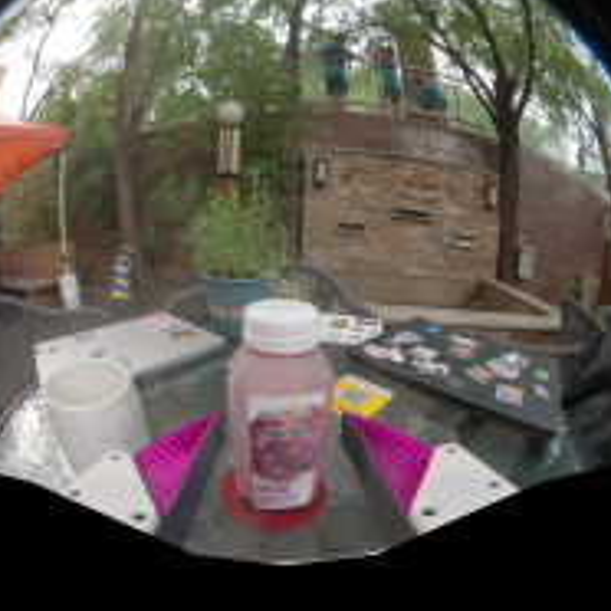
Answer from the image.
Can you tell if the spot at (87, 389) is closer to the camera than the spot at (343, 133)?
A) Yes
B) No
A

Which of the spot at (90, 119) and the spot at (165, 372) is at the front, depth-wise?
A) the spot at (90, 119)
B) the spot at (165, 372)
B

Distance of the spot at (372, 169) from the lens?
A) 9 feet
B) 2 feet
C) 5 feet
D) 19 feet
A

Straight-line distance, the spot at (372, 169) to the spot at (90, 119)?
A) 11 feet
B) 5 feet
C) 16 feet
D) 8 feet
A

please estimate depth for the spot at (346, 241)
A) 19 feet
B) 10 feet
B

